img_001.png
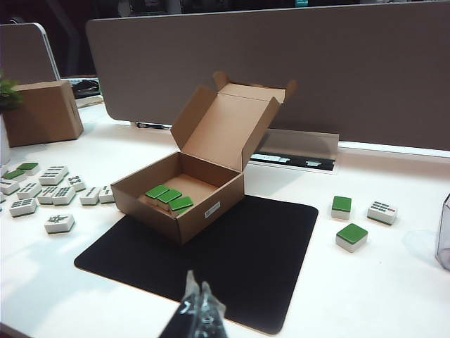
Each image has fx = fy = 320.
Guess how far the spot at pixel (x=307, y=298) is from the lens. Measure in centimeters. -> 45.4 centimeters.
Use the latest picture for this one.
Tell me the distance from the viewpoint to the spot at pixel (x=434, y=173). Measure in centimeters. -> 71.8 centimeters.
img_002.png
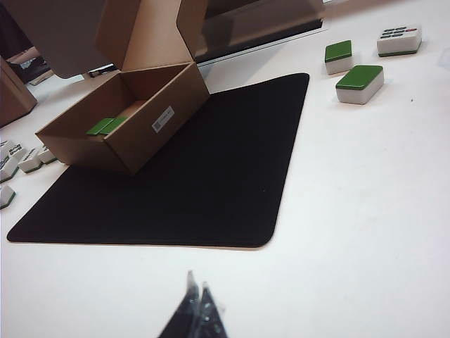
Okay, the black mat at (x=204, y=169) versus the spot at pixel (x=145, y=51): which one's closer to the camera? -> The black mat at (x=204, y=169).
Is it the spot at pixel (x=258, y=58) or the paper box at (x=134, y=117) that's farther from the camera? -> The spot at pixel (x=258, y=58).
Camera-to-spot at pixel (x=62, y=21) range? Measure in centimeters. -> 82.7 centimeters.
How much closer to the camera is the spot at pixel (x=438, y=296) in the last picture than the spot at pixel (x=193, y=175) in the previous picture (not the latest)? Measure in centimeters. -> 58.5 centimeters.
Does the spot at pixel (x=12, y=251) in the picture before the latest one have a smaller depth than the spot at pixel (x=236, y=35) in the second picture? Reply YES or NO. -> YES.
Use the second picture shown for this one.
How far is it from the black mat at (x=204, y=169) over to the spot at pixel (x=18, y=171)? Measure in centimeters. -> 42.5 centimeters.
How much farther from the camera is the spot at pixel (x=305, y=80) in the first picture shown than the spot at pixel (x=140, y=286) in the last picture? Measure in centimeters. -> 54.1 centimeters.
